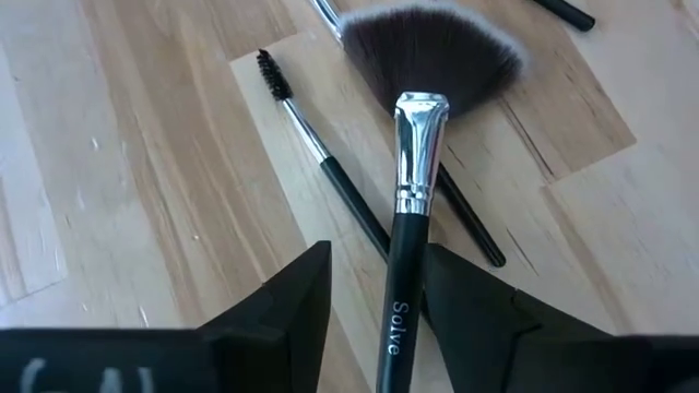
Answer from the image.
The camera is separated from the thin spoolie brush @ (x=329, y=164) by 13 centimetres.
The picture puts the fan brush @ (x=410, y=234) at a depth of 11 centimetres.
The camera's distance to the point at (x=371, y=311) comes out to 13 centimetres.
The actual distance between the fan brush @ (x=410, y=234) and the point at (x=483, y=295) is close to 4 centimetres.
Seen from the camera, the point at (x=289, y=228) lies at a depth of 13 centimetres.
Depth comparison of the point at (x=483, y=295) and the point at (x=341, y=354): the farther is the point at (x=341, y=354).
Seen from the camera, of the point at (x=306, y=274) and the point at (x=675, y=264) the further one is the point at (x=675, y=264).
